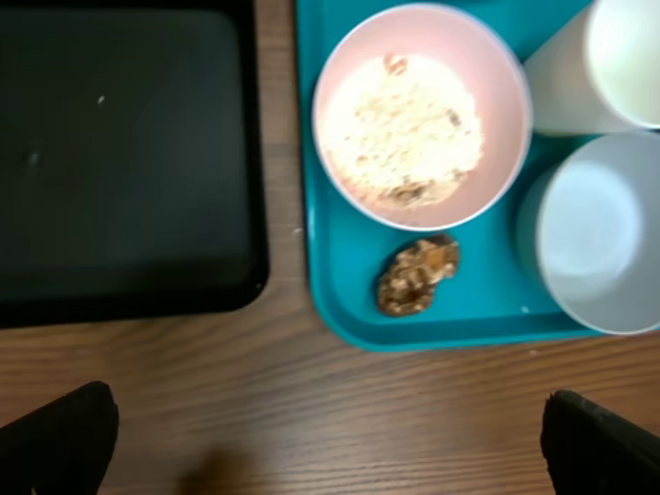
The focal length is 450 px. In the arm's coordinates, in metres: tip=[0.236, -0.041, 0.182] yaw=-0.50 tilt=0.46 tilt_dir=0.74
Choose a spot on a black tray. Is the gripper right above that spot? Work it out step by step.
Black tray: pixel (77, 215)
Spot straight below the gripper: (282, 294)
Gap right in the picture ≈ -0.120 m
Gap up in the picture ≈ 0.048 m
Picture right, in the arm's axes = (cos(yaw), sin(yaw)) = (cos(-0.50), sin(-0.50)) = (0.878, -0.479)
Picture up, in the arm's axes = (-sin(yaw), cos(yaw)) = (0.479, 0.878)
Move = gap right × picture right + gap up × picture up = -0.120 × (0.878, -0.479) + 0.048 × (0.479, 0.878) = (-0.082, 0.100) m
Goal = tip + move = (0.236, -0.041) + (-0.082, 0.100) = (0.154, 0.059) m
Length of the move = √((-0.082)² + 0.100²) = 0.129 m
Lined up (within 0.02 m)? 0.129 ≥ 0.02, so no
